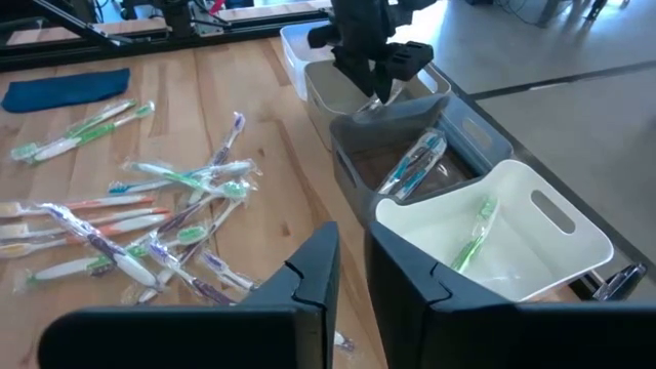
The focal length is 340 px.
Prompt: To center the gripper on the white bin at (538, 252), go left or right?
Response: right

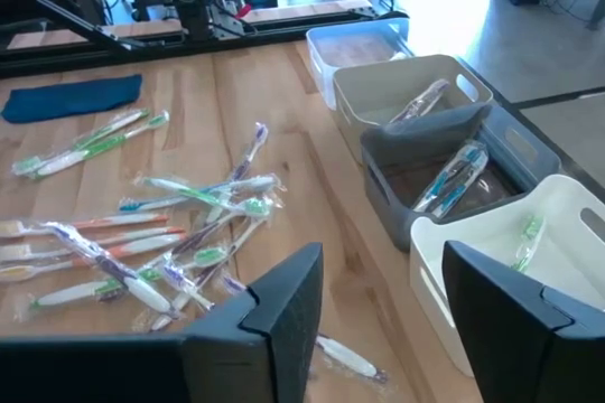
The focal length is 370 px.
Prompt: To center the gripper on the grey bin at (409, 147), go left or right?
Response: right

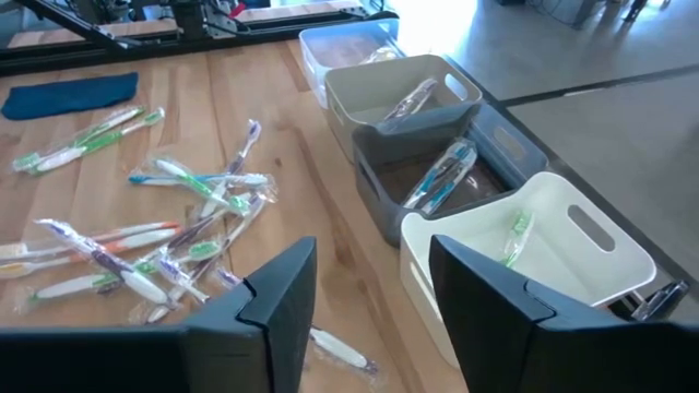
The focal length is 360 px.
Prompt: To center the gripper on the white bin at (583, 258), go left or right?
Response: right

